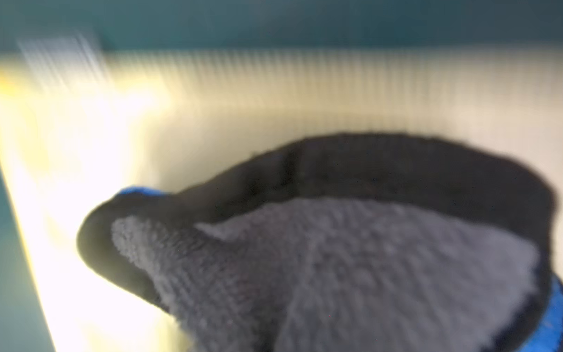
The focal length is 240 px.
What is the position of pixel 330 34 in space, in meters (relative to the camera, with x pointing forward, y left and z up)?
(0.074, -0.015, 0.041)

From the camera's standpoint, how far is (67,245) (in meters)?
0.11

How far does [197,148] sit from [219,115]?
1.5cm

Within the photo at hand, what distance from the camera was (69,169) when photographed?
95 millimetres

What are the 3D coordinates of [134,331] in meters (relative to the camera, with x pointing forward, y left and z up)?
(0.119, 0.078, -0.076)

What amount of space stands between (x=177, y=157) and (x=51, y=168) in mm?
64

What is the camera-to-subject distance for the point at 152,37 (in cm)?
7.8

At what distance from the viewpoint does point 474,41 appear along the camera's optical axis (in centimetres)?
7.2

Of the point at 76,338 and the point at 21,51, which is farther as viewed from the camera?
the point at 76,338

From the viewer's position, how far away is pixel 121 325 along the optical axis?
12.0 cm

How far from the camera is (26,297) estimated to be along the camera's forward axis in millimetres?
128

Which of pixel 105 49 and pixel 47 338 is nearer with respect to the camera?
pixel 105 49

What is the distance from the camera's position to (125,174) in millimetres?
92

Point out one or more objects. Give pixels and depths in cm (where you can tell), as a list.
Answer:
- bag (251, 105): 8.1 cm
- cloth (341, 267)

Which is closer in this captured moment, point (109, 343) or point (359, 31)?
point (359, 31)

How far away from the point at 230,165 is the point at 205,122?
1.7cm

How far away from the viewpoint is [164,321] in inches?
4.41

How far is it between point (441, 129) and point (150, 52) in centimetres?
10.2
